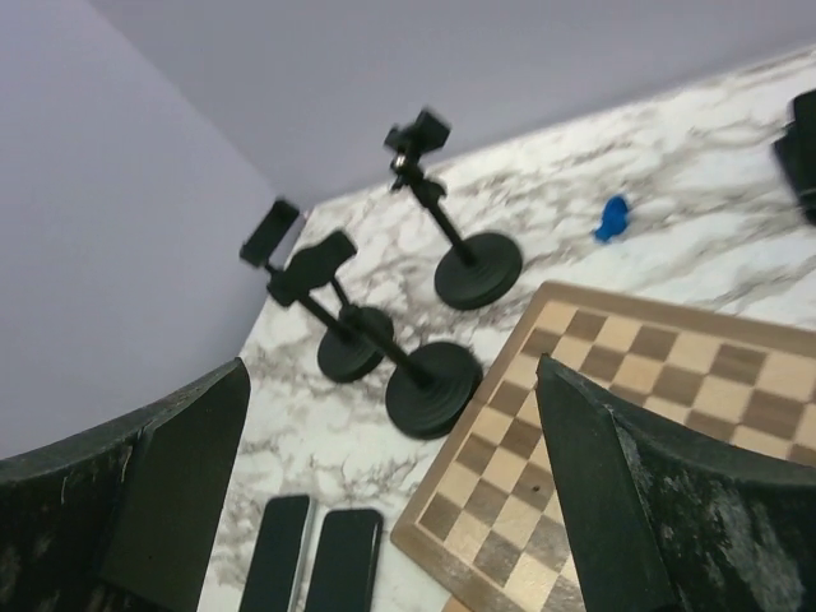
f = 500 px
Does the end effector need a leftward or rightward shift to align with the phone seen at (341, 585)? left
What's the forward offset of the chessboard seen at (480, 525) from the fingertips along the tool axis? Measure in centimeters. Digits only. 4.1
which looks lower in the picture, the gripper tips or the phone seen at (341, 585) the phone seen at (341, 585)
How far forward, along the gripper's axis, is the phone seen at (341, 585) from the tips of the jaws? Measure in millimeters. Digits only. 17
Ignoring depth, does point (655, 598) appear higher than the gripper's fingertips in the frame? no
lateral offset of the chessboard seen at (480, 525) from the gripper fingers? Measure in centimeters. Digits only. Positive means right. +6.1
